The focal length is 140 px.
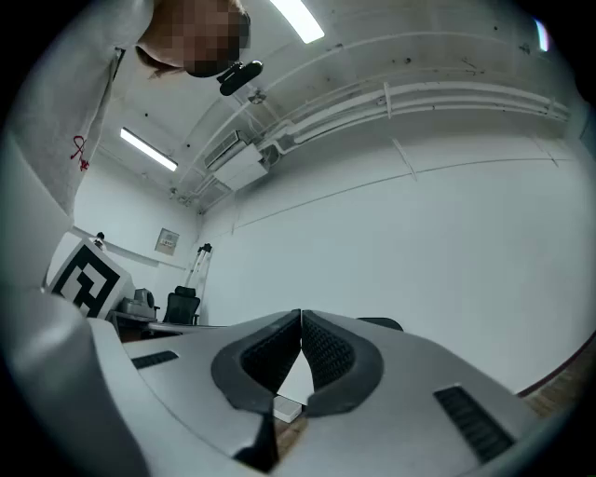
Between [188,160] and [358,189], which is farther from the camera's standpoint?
[188,160]

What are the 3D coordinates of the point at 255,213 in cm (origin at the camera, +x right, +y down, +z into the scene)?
(-63.6, -35.6, 196.9)

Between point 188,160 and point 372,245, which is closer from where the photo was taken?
point 372,245

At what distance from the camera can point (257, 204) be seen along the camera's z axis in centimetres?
203.2

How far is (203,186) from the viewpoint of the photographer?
2.498m

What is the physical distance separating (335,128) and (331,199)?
0.814m

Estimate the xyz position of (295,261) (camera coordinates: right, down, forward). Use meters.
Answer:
(-0.037, 0.220, 1.336)

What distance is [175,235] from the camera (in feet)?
8.561

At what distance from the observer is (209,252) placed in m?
2.275

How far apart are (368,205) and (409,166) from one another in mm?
596

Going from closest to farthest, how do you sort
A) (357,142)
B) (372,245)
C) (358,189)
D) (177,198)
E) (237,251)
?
(372,245) < (358,189) < (357,142) < (237,251) < (177,198)

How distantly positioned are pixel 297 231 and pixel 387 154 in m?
1.282

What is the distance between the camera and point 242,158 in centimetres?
174.5

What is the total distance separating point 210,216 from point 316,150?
265.4 cm

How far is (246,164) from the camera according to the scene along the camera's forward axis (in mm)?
1830

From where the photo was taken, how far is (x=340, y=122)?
119.3cm

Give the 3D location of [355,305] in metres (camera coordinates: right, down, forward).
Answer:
(0.408, 0.489, 0.934)

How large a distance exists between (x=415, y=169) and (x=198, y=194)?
146.16 inches

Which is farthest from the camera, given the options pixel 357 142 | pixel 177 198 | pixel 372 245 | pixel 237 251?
pixel 177 198

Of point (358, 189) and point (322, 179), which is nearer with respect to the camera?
point (358, 189)

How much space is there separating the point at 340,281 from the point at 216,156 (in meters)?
2.267

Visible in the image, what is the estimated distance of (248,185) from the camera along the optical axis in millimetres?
2446

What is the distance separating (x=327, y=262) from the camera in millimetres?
1170
